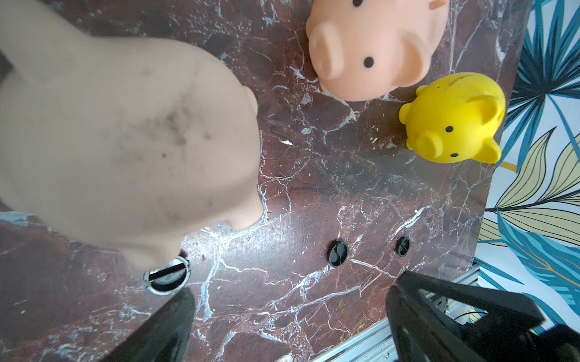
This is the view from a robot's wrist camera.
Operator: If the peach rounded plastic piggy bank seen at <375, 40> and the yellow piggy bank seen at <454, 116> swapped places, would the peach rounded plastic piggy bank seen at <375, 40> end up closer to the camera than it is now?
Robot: no
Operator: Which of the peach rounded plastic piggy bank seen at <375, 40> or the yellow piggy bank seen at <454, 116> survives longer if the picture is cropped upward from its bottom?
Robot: the peach rounded plastic piggy bank
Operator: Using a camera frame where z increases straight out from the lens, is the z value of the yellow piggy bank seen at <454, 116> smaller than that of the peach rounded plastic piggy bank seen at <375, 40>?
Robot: no
